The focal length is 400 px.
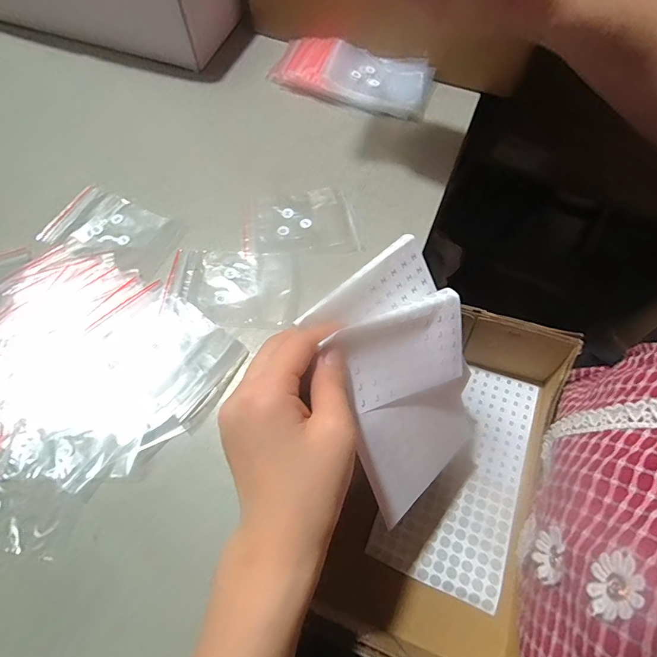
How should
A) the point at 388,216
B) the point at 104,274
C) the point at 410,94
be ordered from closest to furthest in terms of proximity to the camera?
1. the point at 104,274
2. the point at 388,216
3. the point at 410,94

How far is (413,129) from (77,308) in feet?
1.131

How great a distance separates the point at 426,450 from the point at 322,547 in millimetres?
148

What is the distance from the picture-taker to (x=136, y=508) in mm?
257

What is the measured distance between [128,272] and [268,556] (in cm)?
24.3

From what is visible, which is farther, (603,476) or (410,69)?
(410,69)

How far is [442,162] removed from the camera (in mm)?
384

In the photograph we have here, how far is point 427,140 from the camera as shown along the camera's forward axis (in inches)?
15.48

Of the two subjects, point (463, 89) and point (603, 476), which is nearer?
point (603, 476)

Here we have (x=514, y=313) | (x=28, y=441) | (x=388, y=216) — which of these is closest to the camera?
(x=28, y=441)

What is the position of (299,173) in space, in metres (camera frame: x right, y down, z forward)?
(-0.027, -0.145, 0.371)

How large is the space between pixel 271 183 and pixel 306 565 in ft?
1.005

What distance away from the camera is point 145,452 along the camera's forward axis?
0.877 feet

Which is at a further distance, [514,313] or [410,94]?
[514,313]

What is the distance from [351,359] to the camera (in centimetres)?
27.6

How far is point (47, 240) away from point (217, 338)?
0.182 m

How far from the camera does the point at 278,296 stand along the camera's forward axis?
12.58 inches

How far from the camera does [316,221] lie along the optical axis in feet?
1.150

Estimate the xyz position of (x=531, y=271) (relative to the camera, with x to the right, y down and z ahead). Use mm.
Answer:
(580, -162, 1134)

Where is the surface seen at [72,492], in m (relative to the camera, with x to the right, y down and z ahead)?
(-0.164, 0.105, 0.254)

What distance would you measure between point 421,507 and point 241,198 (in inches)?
13.69

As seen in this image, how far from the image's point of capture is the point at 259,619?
18.6 centimetres

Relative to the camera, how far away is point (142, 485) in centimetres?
26.1
